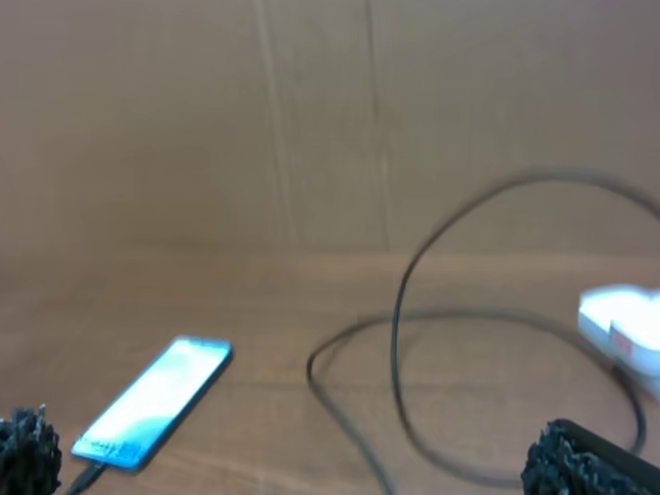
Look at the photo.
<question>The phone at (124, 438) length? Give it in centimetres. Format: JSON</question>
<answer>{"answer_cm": 16.2}</answer>
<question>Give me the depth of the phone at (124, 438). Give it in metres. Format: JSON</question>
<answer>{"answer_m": 0.408}</answer>
